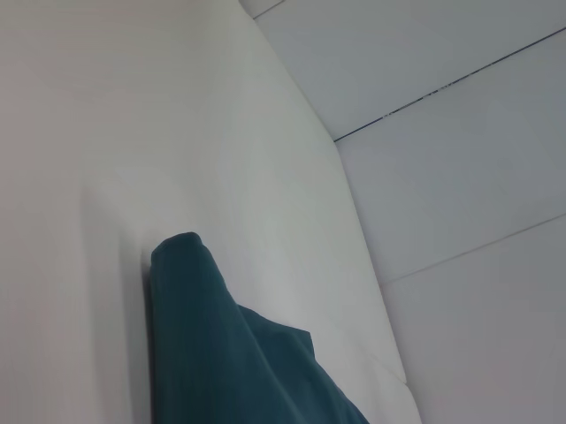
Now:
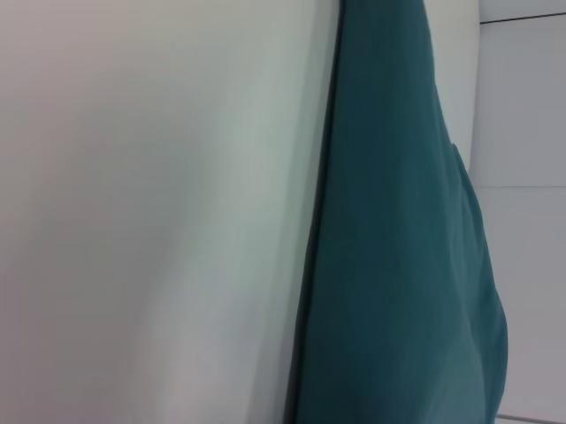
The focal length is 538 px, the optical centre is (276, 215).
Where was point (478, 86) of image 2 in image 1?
[354, 194]
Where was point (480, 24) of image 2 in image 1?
[335, 142]
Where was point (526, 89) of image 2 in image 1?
[392, 184]
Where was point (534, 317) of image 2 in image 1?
[478, 388]
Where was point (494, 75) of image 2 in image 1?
[363, 181]
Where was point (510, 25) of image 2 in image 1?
[359, 134]
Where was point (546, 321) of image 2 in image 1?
[489, 389]
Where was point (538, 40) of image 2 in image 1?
[385, 140]
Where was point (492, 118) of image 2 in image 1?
[375, 219]
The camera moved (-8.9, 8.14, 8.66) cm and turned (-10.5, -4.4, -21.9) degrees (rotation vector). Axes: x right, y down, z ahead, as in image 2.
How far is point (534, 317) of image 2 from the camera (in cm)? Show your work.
Same point in image 1: (478, 388)
Lens distortion: small
Without the rotation = (478, 388) rotated by (10.5, 4.4, 21.9) degrees = (454, 357)
Parallax in x = 454 - 534 = -80 px
Pixels from centre = 454 - 276 = 178 px
Depth = (focal length × move right - pixels from centre × move ahead) / parallax = (538 × (-8.9) - 178 × 8.66) / (-80) = (-4788.2 - 1541.48) / (-80) = -6329.68 / (-80) = 79.1 cm
